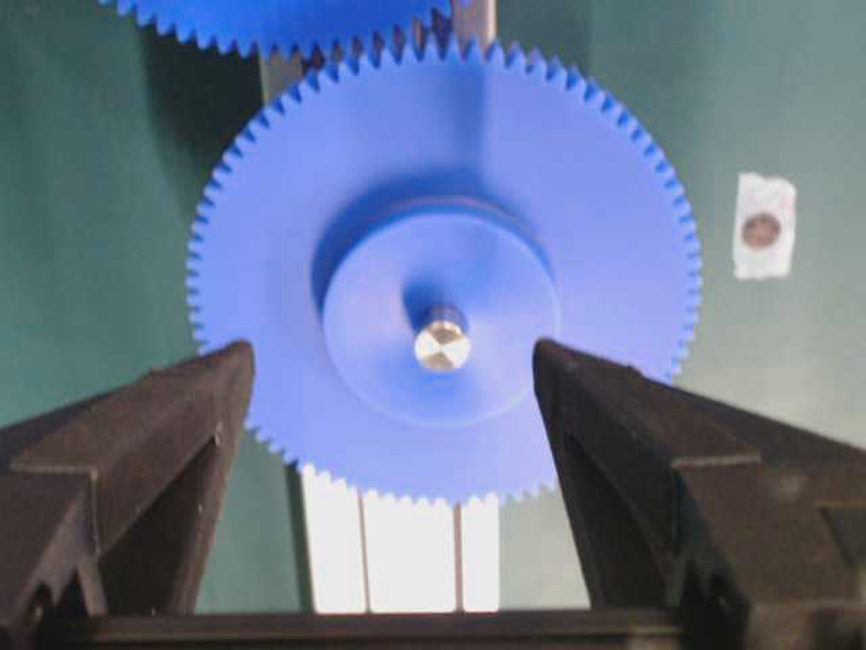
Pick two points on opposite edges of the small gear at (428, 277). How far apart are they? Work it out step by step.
Actual size ≈ 12.2 cm
Endpoints: (254, 429), (623, 109)
Size in pixels = √((623 − 254)² + (429 − 109)²) = 488 px
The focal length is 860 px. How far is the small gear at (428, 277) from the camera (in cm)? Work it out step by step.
Distance = focal length × actual size ÷ size in pixels = 860 × 12.2 ÷ 488 = 21.5 cm
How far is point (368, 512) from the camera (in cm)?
28.4
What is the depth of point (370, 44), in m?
0.199
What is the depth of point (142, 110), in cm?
25.4
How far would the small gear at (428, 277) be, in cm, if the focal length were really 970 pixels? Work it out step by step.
Distance = focal length × actual size ÷ size in pixels = 970 × 12.2 ÷ 488 = 24.2 cm
